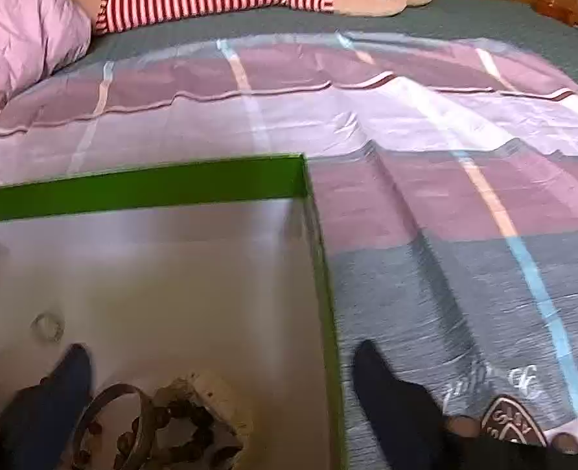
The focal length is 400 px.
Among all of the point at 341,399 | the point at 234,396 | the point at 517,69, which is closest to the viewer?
the point at 341,399

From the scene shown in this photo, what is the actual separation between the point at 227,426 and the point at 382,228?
190 mm

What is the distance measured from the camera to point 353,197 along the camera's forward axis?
325 mm

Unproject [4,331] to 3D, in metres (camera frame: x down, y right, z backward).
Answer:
(0.071, -0.203, -0.229)

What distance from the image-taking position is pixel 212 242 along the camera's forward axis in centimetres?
28.1

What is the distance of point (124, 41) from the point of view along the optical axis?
70.4 cm

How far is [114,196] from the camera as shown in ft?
0.82

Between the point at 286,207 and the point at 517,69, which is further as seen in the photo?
the point at 517,69

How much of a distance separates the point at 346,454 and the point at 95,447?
0.474 feet

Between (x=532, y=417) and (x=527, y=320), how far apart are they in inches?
2.79

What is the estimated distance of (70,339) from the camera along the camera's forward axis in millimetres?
229

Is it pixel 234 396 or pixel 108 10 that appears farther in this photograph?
pixel 108 10

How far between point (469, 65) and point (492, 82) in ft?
0.18

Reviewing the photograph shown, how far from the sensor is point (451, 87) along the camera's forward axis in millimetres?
486

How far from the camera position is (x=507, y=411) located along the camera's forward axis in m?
0.17

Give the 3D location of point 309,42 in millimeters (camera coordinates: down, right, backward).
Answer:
(-303, 41, -581)

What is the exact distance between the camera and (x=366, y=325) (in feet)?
0.79

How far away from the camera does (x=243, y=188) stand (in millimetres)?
257

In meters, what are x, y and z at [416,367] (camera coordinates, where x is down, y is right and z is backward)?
(0.077, 0.077, -0.220)

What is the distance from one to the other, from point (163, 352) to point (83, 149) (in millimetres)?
287

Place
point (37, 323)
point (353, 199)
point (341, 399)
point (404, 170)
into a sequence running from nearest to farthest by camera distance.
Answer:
point (341, 399) → point (37, 323) → point (353, 199) → point (404, 170)

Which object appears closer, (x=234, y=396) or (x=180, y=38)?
(x=234, y=396)

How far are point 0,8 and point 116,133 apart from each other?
42.2cm
